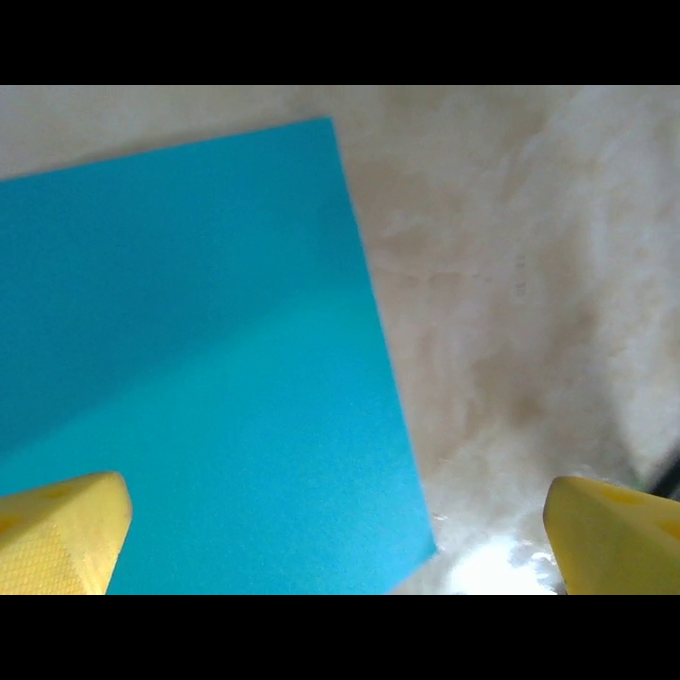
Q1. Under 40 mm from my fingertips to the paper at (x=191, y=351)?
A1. no

